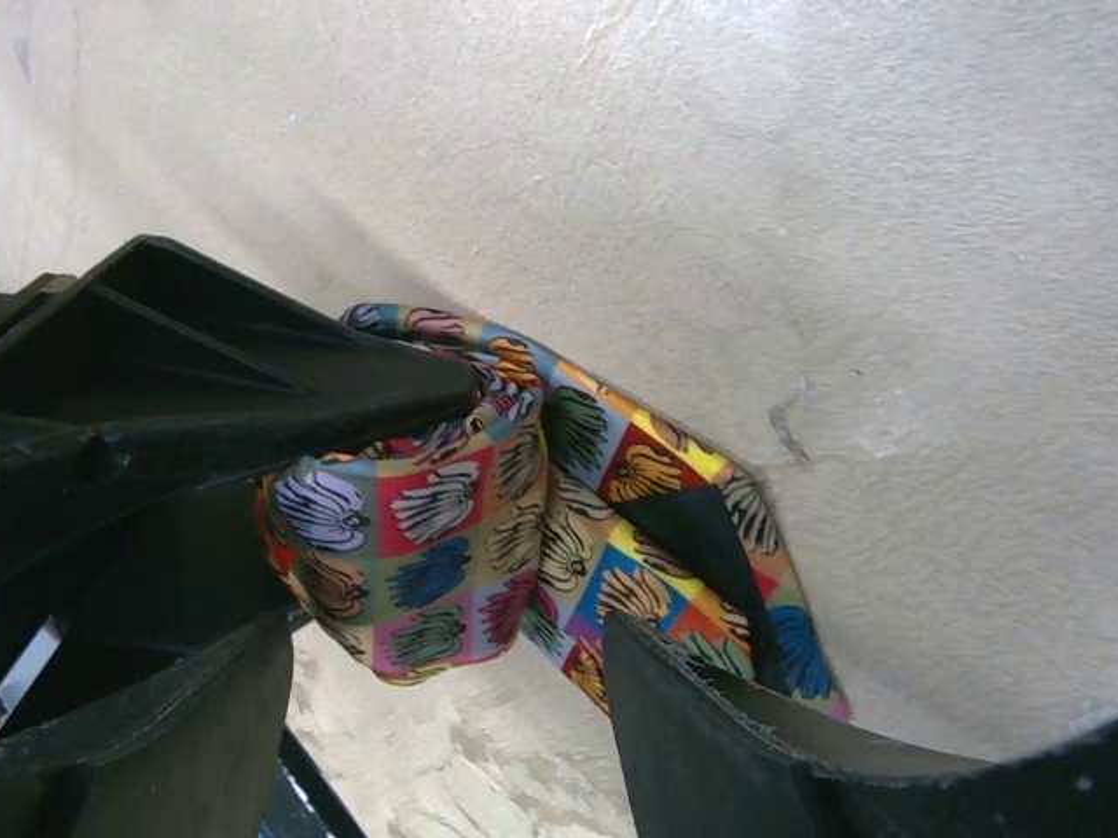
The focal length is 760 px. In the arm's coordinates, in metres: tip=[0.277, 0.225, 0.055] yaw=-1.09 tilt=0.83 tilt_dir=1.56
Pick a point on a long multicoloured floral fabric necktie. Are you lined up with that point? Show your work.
Long multicoloured floral fabric necktie: at (545, 515)
Spot straight below the gripper: (526, 563)
Offset right in the image ~ -0.002 m
Offset up in the image ~ 0.007 m
Image right, in the arm's axes = (cos(yaw), sin(yaw)) = (cos(-1.09), sin(-1.09)) = (0.462, -0.887)
Image up, in the arm's axes = (-sin(yaw), cos(yaw)) = (0.887, 0.462)
Move = offset right * image right + offset up * image up = -0.002 * (0.462, -0.887) + 0.007 * (0.887, 0.462) = (0.005, 0.005) m
New position = tip + move = (0.277, 0.225) + (0.005, 0.005) = (0.282, 0.230) m
Length of the move = sqrt(0.005**2 + 0.005**2) = 0.007 m
Lined up (within 0.02 m)? 0.007 < 0.02, so yes
